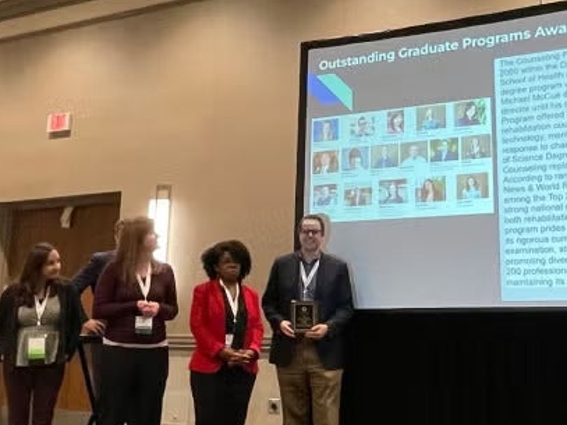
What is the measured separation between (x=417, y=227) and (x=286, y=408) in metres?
1.10

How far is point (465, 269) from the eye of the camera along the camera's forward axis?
3729 mm

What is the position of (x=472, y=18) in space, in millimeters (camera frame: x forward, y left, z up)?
(3964, -963, 984)

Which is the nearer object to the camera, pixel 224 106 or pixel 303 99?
pixel 303 99

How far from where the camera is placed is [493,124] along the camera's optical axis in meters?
3.78

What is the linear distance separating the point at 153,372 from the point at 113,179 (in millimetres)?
3064

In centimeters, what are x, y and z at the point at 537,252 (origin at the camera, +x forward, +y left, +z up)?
(358, -114, -18)

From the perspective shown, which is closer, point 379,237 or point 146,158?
point 379,237

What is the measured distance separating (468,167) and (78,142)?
3.90 m

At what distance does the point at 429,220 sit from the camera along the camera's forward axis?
386 cm

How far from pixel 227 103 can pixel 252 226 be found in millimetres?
979

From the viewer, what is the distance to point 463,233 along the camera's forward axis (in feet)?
12.4

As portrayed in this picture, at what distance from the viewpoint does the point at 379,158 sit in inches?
159

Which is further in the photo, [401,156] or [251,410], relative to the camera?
[251,410]

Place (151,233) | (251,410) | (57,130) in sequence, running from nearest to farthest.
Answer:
1. (151,233)
2. (251,410)
3. (57,130)

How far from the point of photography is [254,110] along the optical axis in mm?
5857

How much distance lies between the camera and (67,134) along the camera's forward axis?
674 centimetres

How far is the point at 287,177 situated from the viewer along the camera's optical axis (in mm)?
5644

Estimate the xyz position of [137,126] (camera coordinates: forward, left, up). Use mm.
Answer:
(6375, 1180, 700)

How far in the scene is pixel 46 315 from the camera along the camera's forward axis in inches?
143

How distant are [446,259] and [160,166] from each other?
3036 millimetres

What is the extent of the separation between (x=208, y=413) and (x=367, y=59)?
78.0 inches

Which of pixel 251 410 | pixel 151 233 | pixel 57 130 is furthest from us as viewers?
pixel 57 130
